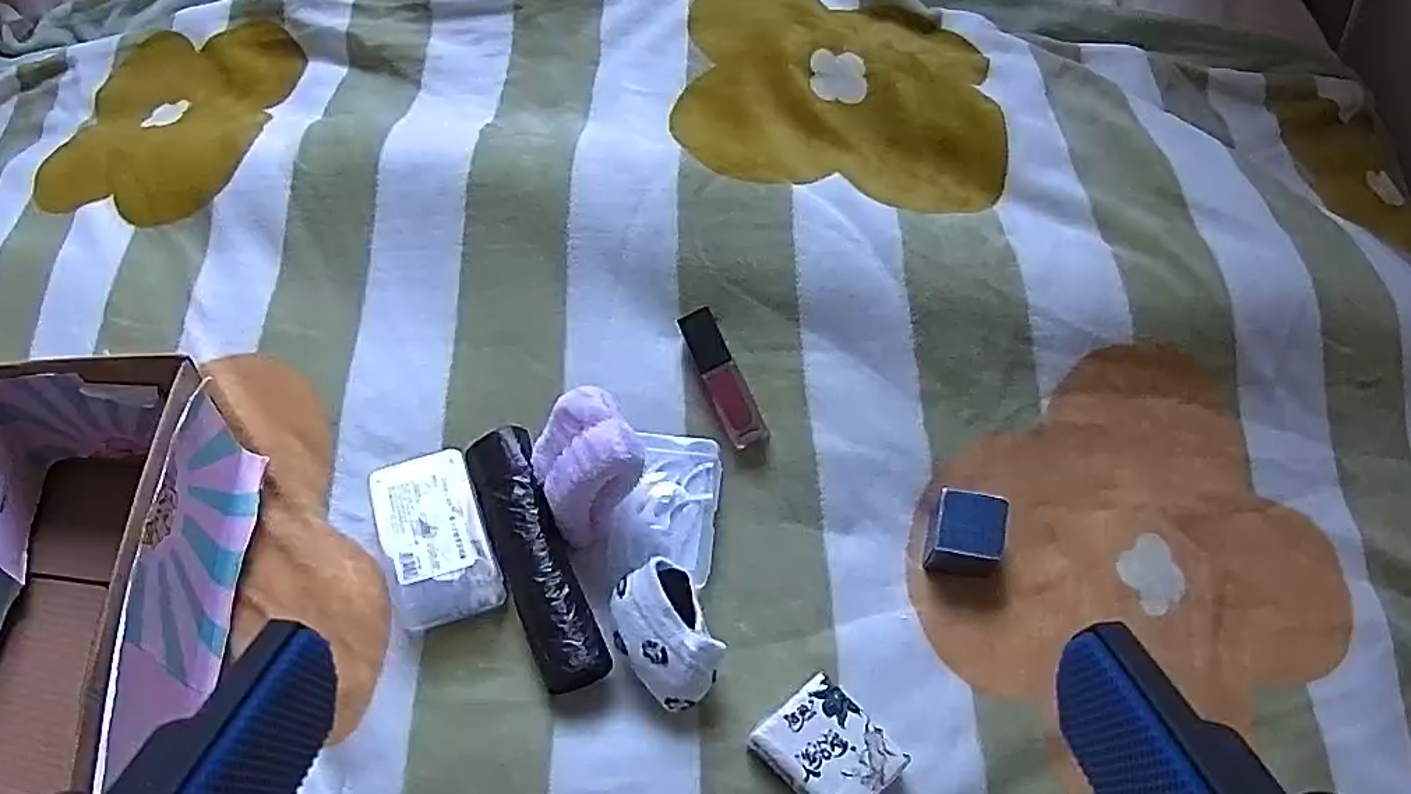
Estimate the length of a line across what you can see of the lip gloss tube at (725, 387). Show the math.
True span ~ 8.9 cm
Endpoints: (688, 312), (754, 446)
Apparent span = sqrt((754 - 688)**2 + (446 - 312)**2) = 149 px
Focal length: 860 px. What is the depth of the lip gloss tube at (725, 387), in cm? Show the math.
Distance = focal length * true span / apparent span = 860 * 8.9 / 149 = 51.4 cm
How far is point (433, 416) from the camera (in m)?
0.493
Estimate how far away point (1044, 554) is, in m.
0.442
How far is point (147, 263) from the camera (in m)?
0.532
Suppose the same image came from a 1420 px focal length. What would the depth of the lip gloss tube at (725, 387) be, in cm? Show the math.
Distance = focal length * true span / apparent span = 1420 * 8.9 / 149 = 84.8 cm
